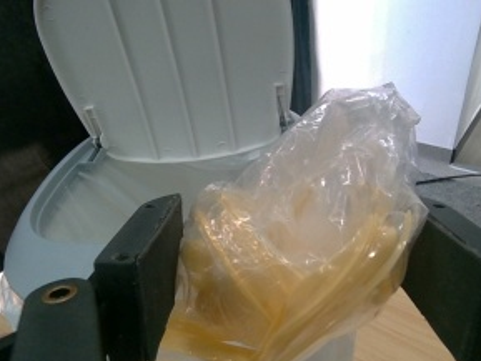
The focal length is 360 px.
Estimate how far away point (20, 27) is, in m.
0.964
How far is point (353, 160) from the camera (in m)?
0.091
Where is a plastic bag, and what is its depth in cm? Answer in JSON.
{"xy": [300, 232], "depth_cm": 8.5}
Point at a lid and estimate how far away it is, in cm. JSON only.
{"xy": [172, 67], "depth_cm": 25.4}
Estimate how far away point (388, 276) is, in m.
0.083
